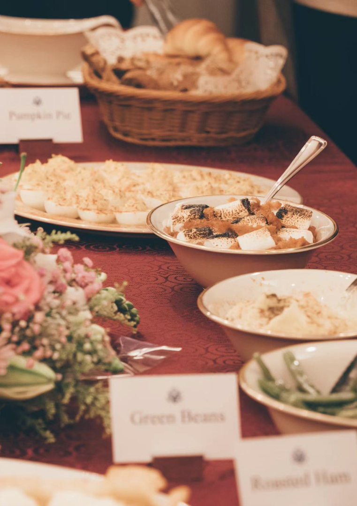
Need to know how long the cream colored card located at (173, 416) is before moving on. Approximately 0.11 m
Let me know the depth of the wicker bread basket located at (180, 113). Approximately 1.69 m
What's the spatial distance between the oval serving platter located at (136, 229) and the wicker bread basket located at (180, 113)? Approximately 0.42 m
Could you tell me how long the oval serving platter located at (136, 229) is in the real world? Approximately 0.36 m
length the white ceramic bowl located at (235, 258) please Approximately 0.20 m
